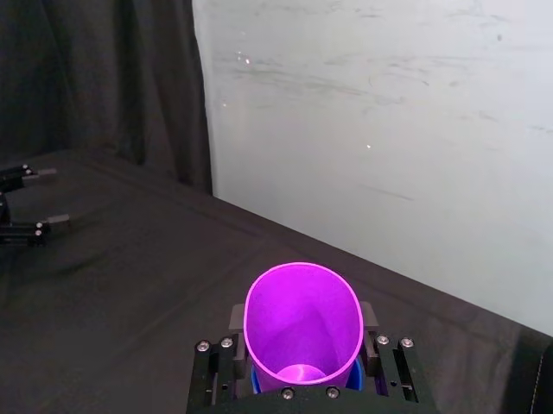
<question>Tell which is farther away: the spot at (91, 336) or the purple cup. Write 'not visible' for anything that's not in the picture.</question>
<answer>The more distant is the spot at (91, 336).</answer>
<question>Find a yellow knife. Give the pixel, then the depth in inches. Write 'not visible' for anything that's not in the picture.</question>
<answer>not visible</answer>
